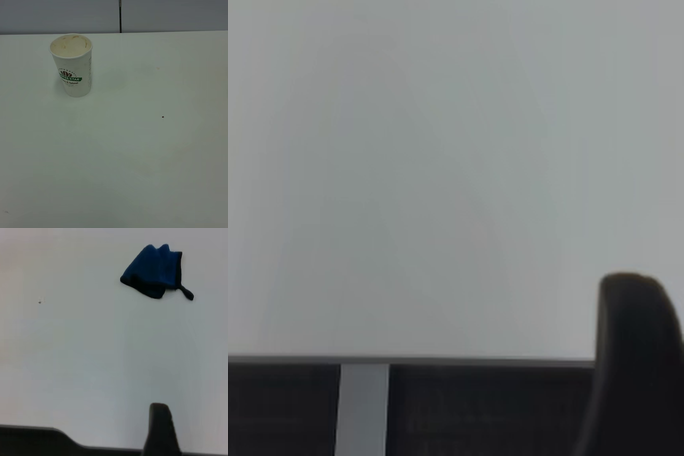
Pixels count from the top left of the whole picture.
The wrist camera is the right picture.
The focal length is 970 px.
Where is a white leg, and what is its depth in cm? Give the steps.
Pixel: (365, 429)
Edge pixels: (337, 426), (386, 429)
Size in pixels = sqrt((386 - 337)^2 + (429 - 426)^2) = 49 px
Actual size: about 6.1 cm
Distance from the camera = focal length * actual size / size in pixels = 970 * 6.1 / 49 = 120.8 cm
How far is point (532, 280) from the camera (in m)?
0.483
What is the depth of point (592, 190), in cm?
50.4
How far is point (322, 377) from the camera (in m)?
1.247
